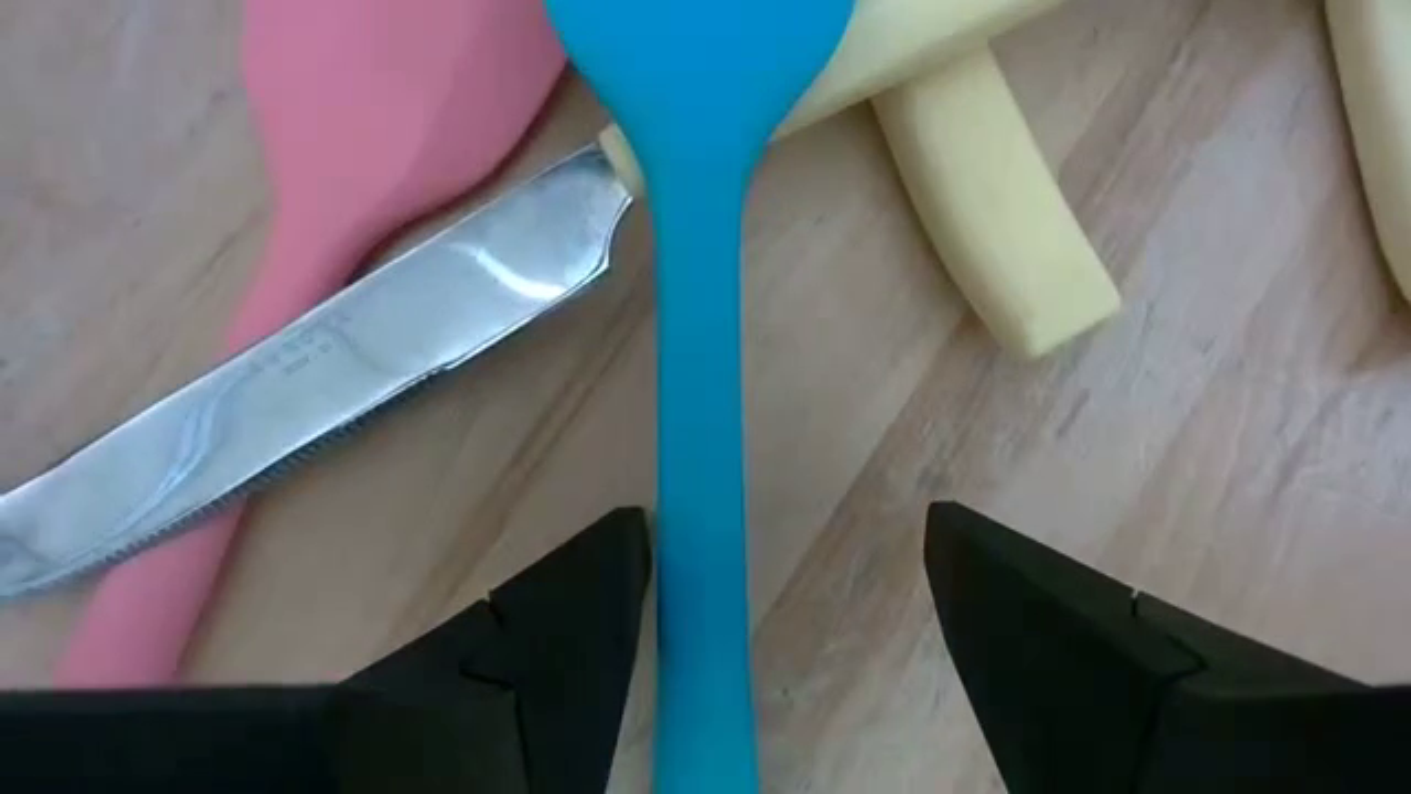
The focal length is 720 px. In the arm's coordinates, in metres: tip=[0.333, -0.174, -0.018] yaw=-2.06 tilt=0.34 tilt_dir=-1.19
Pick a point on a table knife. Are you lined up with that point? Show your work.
Table knife: pixel (331, 362)
Where the gripper would land: (777, 528)
Offset right in the picture ≈ -0.057 m
Offset up in the picture ≈ 0.026 m
Picture right, in the arm's axes = (cos(yaw), sin(yaw)) = (cos(-2.06), sin(-2.06)) = (-0.470, -0.883)
Picture up, in the arm's axes = (-sin(yaw), cos(yaw)) = (0.883, -0.470)
Move = offset right * picture right + offset up * picture up = -0.057 * (-0.470, -0.883) + 0.026 * (0.883, -0.470) = (0.050, 0.038) m
Goal = tip + move = (0.333, -0.174) + (0.050, 0.038) = (0.383, -0.136) m
Length of the move = sqrt(0.050^2 + 0.038^2) = 0.063 m
Lined up (within 0.02 m)? 0.063 >= 0.02, so no
